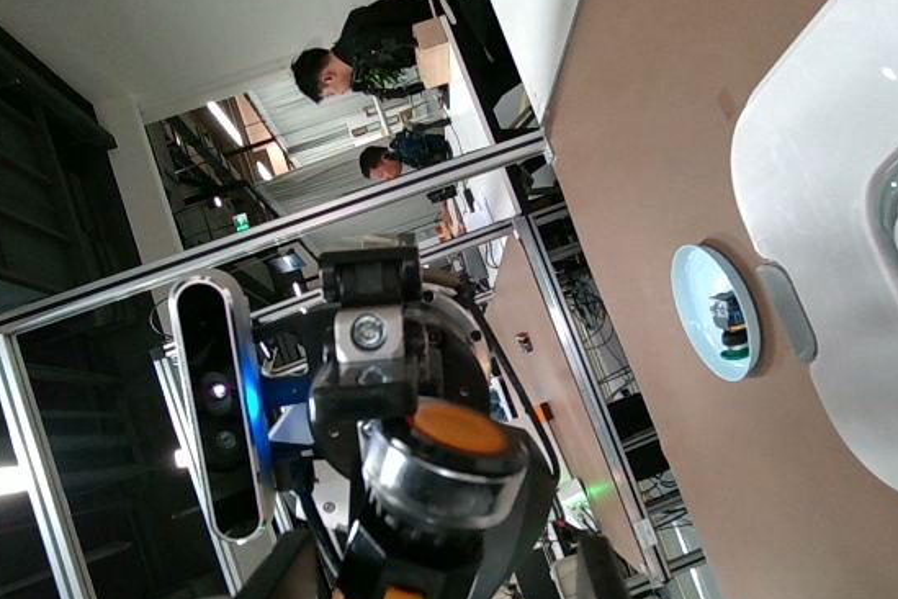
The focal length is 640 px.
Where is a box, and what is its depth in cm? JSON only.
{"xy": [432, 45], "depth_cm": 211.6}
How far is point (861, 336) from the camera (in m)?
0.319
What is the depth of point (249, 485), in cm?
26.4
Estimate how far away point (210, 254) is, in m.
1.296
